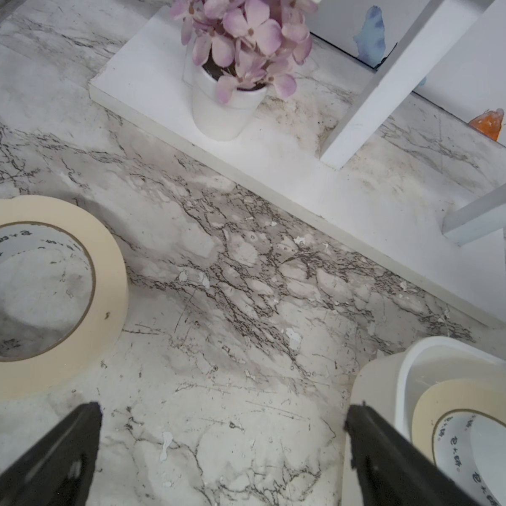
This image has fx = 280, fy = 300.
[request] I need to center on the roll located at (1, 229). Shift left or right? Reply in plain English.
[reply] Horizontally, the roll located at (1, 229) is offset from the gripper to the left.
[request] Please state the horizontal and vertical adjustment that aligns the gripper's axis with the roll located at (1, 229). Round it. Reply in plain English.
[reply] To center the roll located at (1, 229) on the tool axis, the gripper moves 14 cm to the left and 2 cm up.
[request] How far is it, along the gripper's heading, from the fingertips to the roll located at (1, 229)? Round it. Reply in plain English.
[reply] In the gripper's forward direction, the gap from the tips to the roll located at (1, 229) measures 11 cm.
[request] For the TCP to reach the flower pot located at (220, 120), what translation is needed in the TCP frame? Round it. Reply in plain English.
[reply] To bring the fingertips to the flower pot located at (220, 120), the gripper must move 0 cm to the left, 8 cm up and 21 cm forward.
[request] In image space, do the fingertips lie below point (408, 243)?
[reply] Yes.
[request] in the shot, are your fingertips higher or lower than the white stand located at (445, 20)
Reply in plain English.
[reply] The fingertips are lower in the shot.
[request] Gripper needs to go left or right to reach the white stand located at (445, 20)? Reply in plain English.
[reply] To reach the white stand located at (445, 20), the hand has to go right.
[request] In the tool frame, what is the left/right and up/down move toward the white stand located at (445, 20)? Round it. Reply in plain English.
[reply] In the end effector's frame, pointing the fingers straight at the white stand located at (445, 20) calls for a shift of 14 cm to the right and 13 cm up.
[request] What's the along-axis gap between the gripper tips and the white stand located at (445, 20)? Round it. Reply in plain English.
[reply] For the fingertips to be even with the white stand located at (445, 20), the arm must advance 16 cm.
